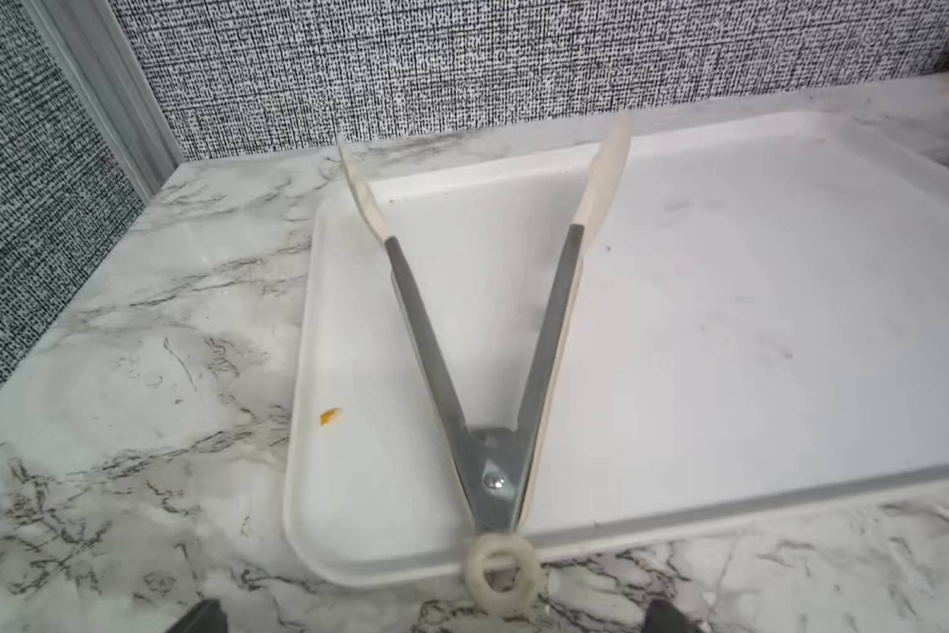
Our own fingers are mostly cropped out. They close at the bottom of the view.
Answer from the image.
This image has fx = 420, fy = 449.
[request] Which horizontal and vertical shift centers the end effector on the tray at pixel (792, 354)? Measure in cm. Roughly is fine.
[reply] Right by 16 cm, then up by 1 cm
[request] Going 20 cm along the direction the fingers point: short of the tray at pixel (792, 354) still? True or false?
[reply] False
